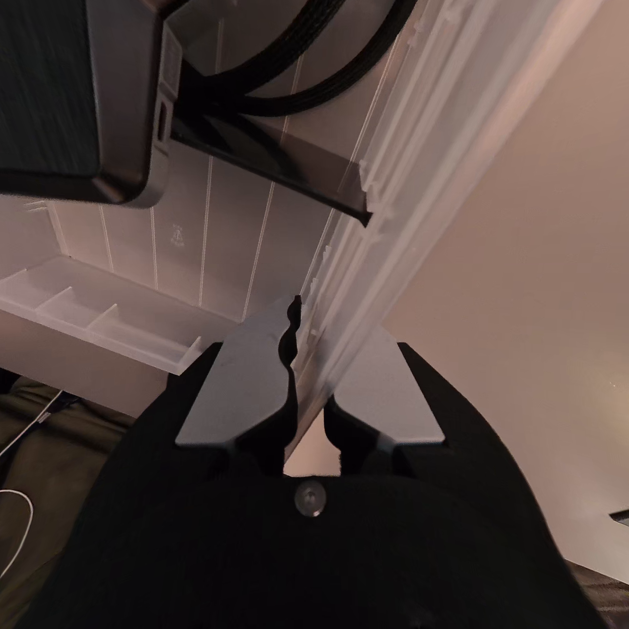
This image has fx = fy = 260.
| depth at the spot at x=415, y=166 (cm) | 5.9 |
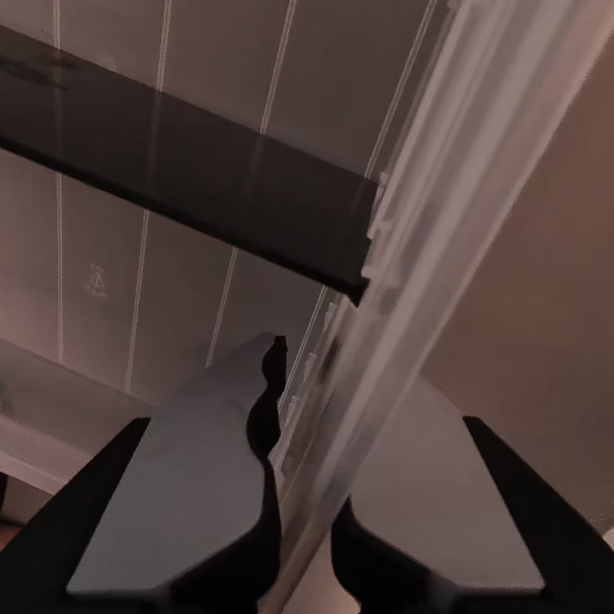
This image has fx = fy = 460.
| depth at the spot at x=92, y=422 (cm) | 19.8 |
